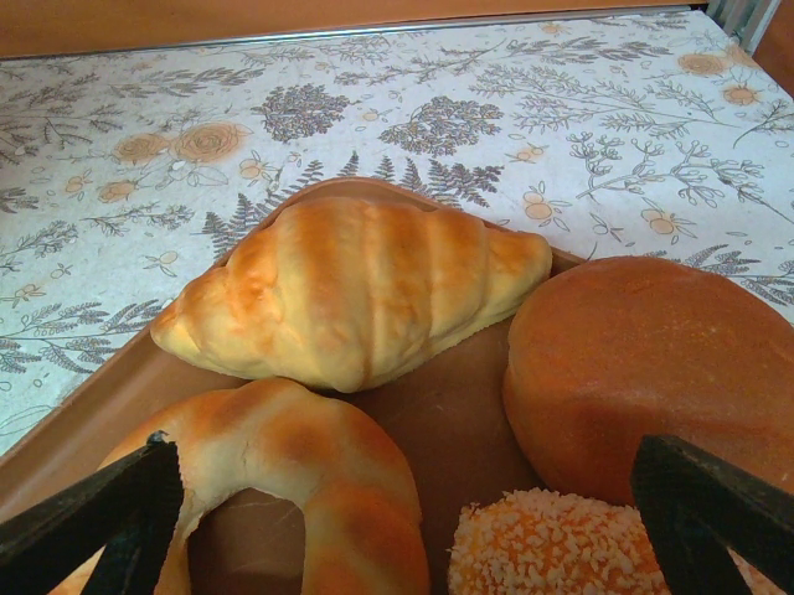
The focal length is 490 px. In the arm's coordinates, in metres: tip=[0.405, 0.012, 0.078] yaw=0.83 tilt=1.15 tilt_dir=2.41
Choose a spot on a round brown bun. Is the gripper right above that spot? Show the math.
Round brown bun: at (633, 346)
Where the gripper would land: (412, 523)
Error right in the image ≈ 0.060 m
Error up in the image ≈ 0.036 m
Image right, in the arm's axes = (cos(yaw), sin(yaw)) = (cos(0.83), sin(0.83)) = (0.675, 0.738)
Image up, in the arm's axes = (-sin(yaw), cos(yaw)) = (-0.738, 0.675)
Move = error right × image right + error up × image up = 0.060 × (0.675, 0.738) + 0.036 × (-0.738, 0.675) = (0.014, 0.069) m
New position = tip + move = (0.405, 0.012) + (0.014, 0.069) = (0.419, 0.081) m
Distance to move = √(0.014² + 0.069²) = 0.070 m
Lined up (within 0.02 m)? 0.070 ≥ 0.02, so no
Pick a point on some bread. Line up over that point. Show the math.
Bread: at (349, 291)
Where the gripper would land: (412, 523)
Error right in the image ≈ -0.017 m
Error up in the image ≈ 0.060 m
Image right, in the arm's axes = (cos(yaw), sin(yaw)) = (cos(0.83), sin(0.83)) = (0.675, 0.738)
Image up, in the arm's axes = (-sin(yaw), cos(yaw)) = (-0.738, 0.675)
Move = error right × image right + error up × image up = -0.017 × (0.675, 0.738) + 0.060 × (-0.738, 0.675) = (-0.056, 0.028) m
New position = tip + move = (0.405, 0.012) + (-0.056, 0.028) = (0.349, 0.040) m
Distance to move = √((-0.056)² + 0.028²) = 0.063 m
Lined up to begin with (within 0.02 m)? 0.063 ≥ 0.02, so no
